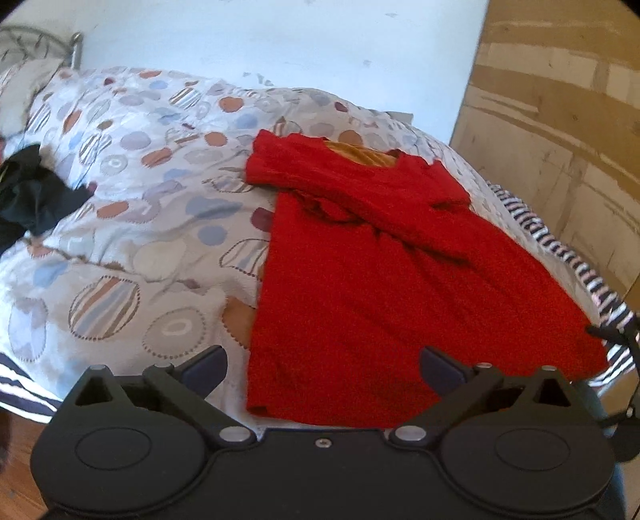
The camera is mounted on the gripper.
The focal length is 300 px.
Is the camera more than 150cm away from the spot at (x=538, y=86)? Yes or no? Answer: No.
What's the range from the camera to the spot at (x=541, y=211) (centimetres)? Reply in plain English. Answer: The camera is separated from the spot at (x=541, y=211) by 88.3cm.
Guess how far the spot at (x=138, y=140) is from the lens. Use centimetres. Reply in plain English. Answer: The camera is separated from the spot at (x=138, y=140) by 41.4cm.
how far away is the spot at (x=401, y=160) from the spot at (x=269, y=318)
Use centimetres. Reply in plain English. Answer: The spot at (x=401, y=160) lies at a distance from the spot at (x=269, y=318) of about 49.7cm.
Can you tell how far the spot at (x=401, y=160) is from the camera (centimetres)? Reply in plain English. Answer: Relative to the camera, the spot at (x=401, y=160) sits at a depth of 58.1cm.
